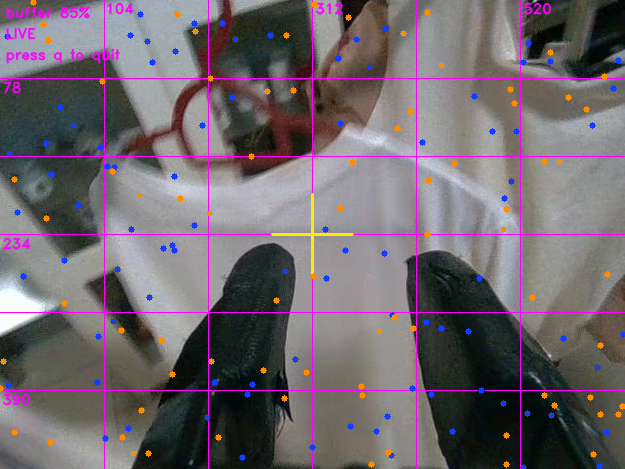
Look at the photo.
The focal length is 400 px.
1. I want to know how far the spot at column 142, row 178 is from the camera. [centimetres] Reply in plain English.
The range from the camera to the spot at column 142, row 178 is 30.0 centimetres.
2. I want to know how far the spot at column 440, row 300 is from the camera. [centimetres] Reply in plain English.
From the look of it, the spot at column 440, row 300 is 7.8 centimetres from the camera.
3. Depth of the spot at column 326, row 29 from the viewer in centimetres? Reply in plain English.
The spot at column 326, row 29 is at a depth of 75.1 centimetres.
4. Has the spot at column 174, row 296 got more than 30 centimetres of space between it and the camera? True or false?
True
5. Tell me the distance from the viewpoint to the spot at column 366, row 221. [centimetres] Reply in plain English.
The camera sees the spot at column 366, row 221 at a depth of 27.3 centimetres.
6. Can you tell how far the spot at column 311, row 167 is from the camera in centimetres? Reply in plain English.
In camera coordinates, the spot at column 311, row 167 has a depth of 25.7 centimetres.
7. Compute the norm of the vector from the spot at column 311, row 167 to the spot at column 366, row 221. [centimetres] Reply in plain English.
Straight-line distance, the spot at column 311, row 167 to the spot at column 366, row 221: 5.4 centimetres.
